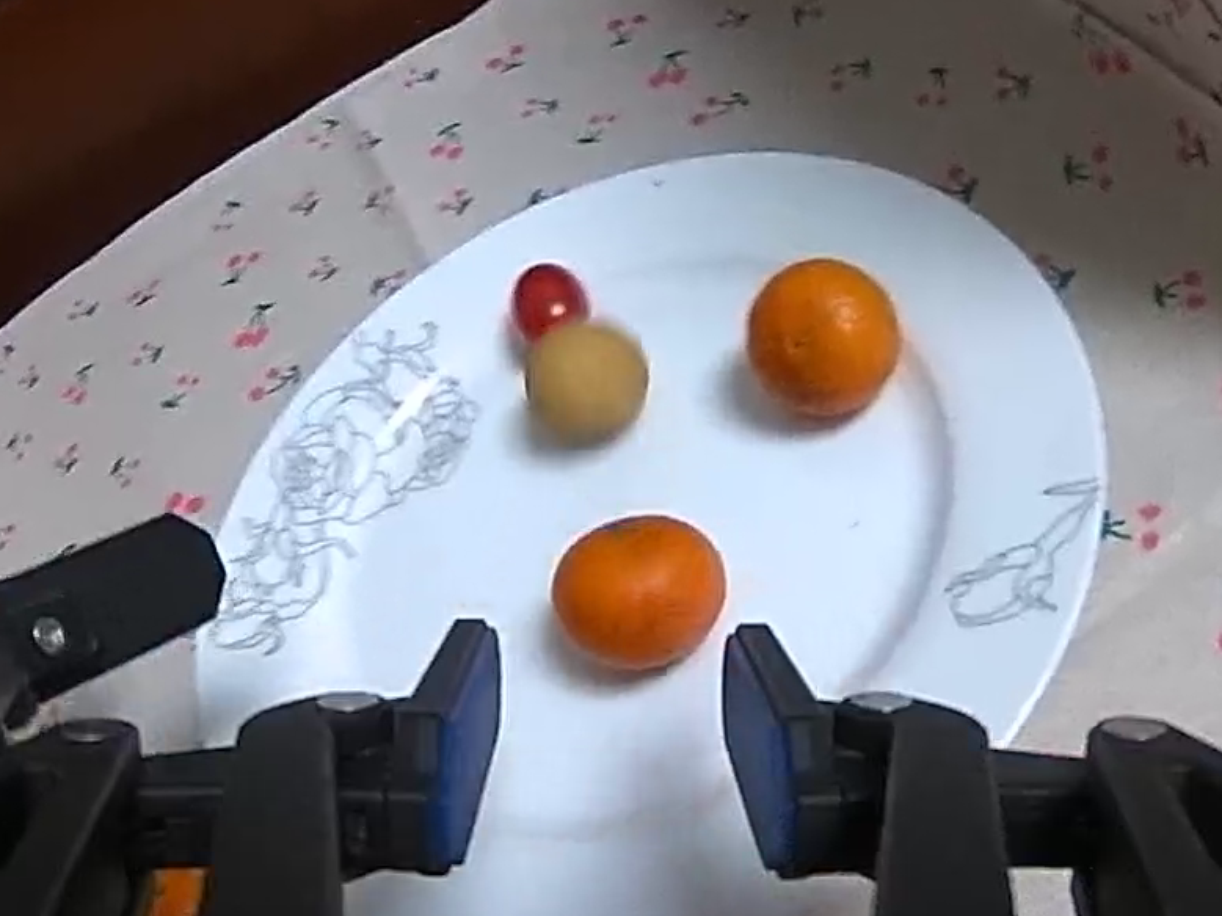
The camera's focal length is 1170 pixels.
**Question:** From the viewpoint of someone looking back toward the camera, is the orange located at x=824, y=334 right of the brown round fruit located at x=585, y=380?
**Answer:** no

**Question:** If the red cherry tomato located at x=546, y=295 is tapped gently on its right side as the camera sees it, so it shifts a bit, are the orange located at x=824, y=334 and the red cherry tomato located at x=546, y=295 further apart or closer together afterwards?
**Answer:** further apart

